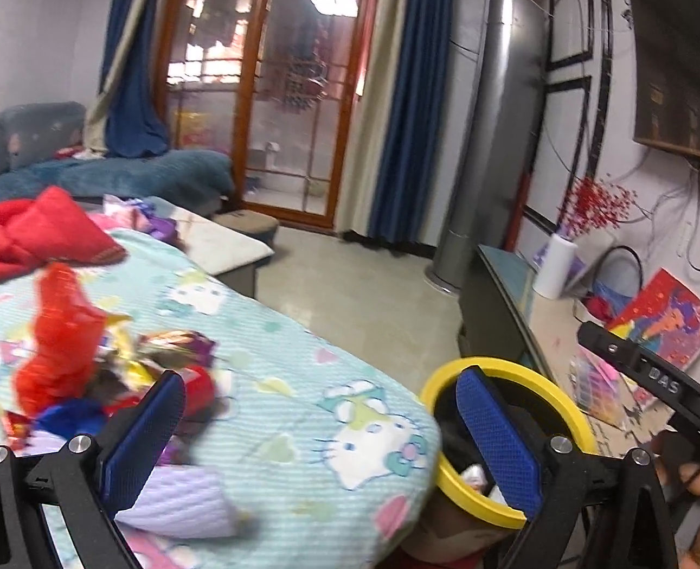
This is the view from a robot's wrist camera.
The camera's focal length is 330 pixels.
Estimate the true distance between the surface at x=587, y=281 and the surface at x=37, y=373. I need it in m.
1.3 m

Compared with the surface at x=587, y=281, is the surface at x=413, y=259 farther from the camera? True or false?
True

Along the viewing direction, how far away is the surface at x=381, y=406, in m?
0.3 m

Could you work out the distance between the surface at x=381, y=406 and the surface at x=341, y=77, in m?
2.4 m

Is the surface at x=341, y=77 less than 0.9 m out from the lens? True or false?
False

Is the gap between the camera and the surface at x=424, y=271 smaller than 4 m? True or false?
True

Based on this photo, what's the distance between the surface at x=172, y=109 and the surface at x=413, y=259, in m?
2.3 m

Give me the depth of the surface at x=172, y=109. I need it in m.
2.2 m

